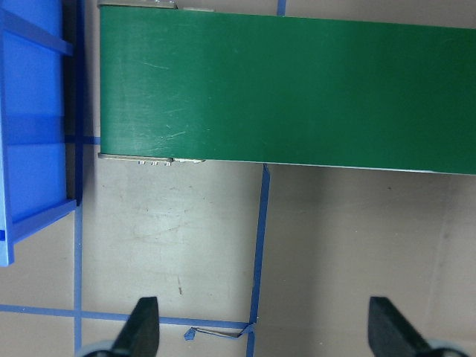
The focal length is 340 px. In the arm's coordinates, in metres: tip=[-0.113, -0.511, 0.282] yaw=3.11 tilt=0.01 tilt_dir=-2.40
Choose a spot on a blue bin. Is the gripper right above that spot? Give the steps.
Blue bin: at (33, 201)
Going straight down, the gripper lands at: (249, 201)
Gap right in the image ≈ -0.232 m
Gap up in the image ≈ 0.018 m
Image right, in the arm's axes = (cos(yaw), sin(yaw)) = (cos(3.11), sin(3.11)) = (-1.000, 0.032)
Image up, in the arm's axes = (-sin(yaw), cos(yaw)) = (-0.032, -1.000)
Move = gap right × image right + gap up × image up = -0.232 × (-1.000, 0.032) + 0.018 × (-0.032, -1.000) = (0.231, -0.025) m
New position = tip + move = (-0.113, -0.511) + (0.231, -0.025) = (0.118, -0.536) m
Length of the move = √(0.231² + (-0.025)²) = 0.232 m
Lined up (within 0.02 m)? 0.232 ≥ 0.02, so no
